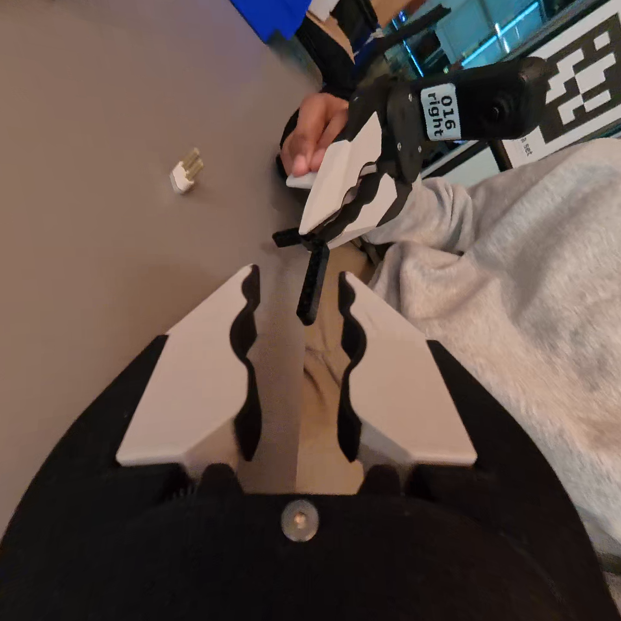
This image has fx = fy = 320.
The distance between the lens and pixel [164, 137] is 205 mm.
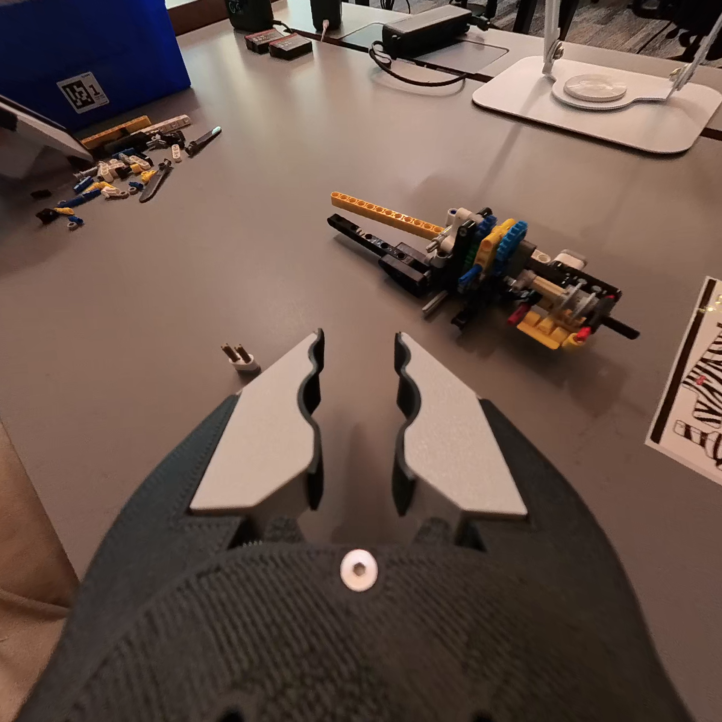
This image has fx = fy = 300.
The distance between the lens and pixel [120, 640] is 43 mm.
